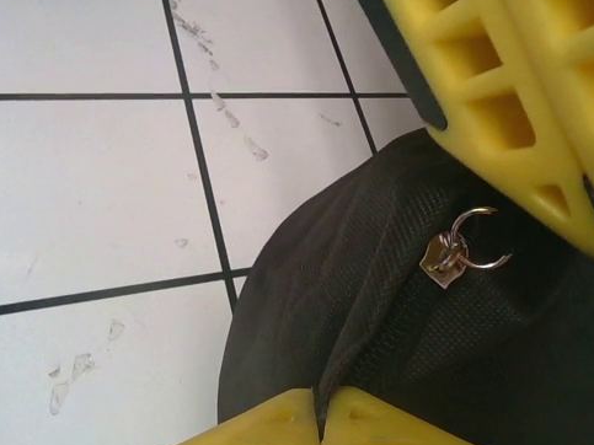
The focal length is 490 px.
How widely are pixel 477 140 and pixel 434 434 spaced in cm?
4.7

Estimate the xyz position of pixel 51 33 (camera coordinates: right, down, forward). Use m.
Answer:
(-0.122, -0.094, 0.246)

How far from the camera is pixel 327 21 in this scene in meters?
0.316

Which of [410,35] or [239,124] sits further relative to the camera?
[239,124]

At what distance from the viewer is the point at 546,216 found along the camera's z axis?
0.252ft

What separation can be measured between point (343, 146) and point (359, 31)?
9.6 centimetres

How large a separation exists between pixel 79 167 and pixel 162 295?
2.76 inches

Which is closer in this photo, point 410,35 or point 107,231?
point 410,35

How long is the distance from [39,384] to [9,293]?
0.038 m

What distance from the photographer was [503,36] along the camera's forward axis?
0.211 ft

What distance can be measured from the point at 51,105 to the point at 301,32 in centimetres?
15.3

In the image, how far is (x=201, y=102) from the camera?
0.257 meters

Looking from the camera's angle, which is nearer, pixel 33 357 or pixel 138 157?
pixel 33 357

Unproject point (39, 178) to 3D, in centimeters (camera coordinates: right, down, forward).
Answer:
(-11.1, -1.9, 21.2)

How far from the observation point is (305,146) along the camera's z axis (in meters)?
0.266

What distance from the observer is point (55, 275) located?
0.645 feet

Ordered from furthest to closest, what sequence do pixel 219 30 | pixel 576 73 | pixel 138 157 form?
pixel 219 30 → pixel 138 157 → pixel 576 73

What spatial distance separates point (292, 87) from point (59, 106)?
122mm

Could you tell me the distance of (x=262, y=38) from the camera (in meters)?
0.291

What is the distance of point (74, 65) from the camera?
24.3cm

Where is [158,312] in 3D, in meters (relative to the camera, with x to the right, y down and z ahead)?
(-0.058, 0.038, 0.203)

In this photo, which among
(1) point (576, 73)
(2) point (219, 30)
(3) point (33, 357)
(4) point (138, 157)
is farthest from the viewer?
(2) point (219, 30)

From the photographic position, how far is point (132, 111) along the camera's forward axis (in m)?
0.241
